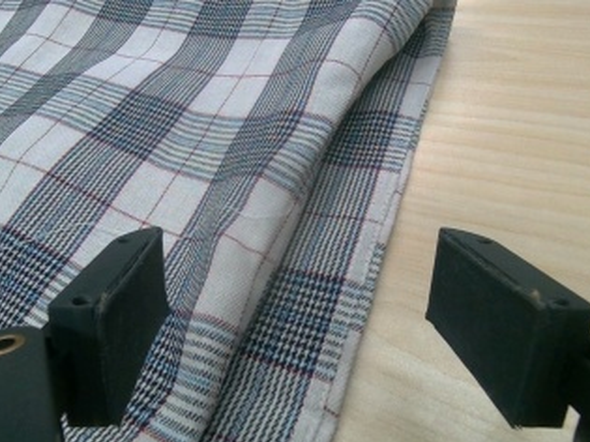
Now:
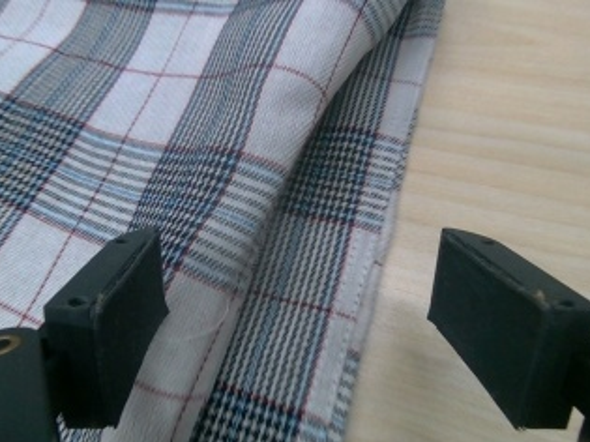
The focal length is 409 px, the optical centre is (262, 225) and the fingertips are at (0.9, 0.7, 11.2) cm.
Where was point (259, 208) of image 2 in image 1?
[315, 144]
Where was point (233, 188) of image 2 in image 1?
[297, 132]
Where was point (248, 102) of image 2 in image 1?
[307, 82]
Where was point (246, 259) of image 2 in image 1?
[305, 178]
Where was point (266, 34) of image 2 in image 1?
[320, 42]
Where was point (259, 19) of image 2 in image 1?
[314, 35]
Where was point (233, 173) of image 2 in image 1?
[297, 124]
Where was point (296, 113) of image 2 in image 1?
[341, 88]
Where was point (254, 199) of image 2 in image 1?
[311, 138]
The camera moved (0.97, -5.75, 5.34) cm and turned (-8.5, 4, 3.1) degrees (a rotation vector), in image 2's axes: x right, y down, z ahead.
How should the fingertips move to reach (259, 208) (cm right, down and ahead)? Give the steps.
Match in image 1: (315, 144)
Lens distortion: small
With the camera's turn undone = (315, 144) rotated by (8.5, -4, -3.1) degrees = (281, 77)
Shift in y = 77 - 208 = -131 px
Pixels from centre = 77 - 225 = -148 px
Depth = (focal length · move down - pixels from centre · move ahead) / shift = (409 · (-5.75) - (-148) · 5.34) / (-131) = (-2351.75 - (-790.32)) / (-131) = -1561.43 / (-131) = 11.9 cm
Right of the camera = (x - centre x) · depth / focal length = (259 - 262) · 11.9 / 409 = -0.1 cm
Down from the camera = (y - centre y) · depth / focal length = (208 - 225) · 11.9 / 409 = -0.5 cm
Offset = (right, down, depth) - fingertips = (-0.1, -0.5, 11.9) - (0.9, 0.7, 11.2) = (-1.0, -1.2, 0.7) cm
Between the fingers? maybe
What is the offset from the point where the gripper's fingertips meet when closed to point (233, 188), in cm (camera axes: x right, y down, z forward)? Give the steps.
Match in image 1: (297, 132)
Lens distortion: small
With the camera's turn undone = (297, 132) rotated by (8.5, -4, -3.1) degrees = (262, 65)
Shift in y = 65 - 188 = -123 px
Pixels from centre = 65 - 225 = -160 px
Depth = (focal length · move down - pixels from centre · move ahead) / shift = (409 · (-5.75) - (-160) · 5.34) / (-123) = (-2351.75 - (-854.4)) / (-123) = -1497.35 / (-123) = 12.2 cm
Right of the camera = (x - centre x) · depth / focal length = (233 - 262) · 12.2 / 409 = -0.9 cm
Down from the camera = (y - centre y) · depth / focal length = (188 - 225) · 12.2 / 409 = -1.1 cm
Offset = (right, down, depth) - fingertips = (-0.9, -1.1, 12.2) - (0.9, 0.7, 11.2) = (-1.8, -1.8, 1.0) cm
Between the fingers? maybe
